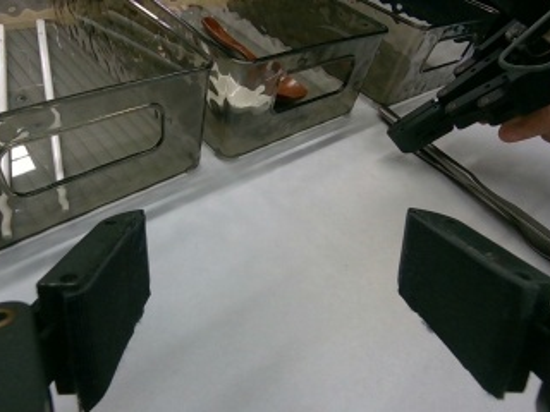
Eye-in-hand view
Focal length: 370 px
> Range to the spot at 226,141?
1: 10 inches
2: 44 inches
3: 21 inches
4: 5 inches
1
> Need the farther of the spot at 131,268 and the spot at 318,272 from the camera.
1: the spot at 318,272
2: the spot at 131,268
1
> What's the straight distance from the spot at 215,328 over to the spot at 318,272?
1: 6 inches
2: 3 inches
2
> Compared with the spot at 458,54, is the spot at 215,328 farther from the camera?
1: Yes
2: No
2
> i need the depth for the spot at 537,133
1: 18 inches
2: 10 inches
2
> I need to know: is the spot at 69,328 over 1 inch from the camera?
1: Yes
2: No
1
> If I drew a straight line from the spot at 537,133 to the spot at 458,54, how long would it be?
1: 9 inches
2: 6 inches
2
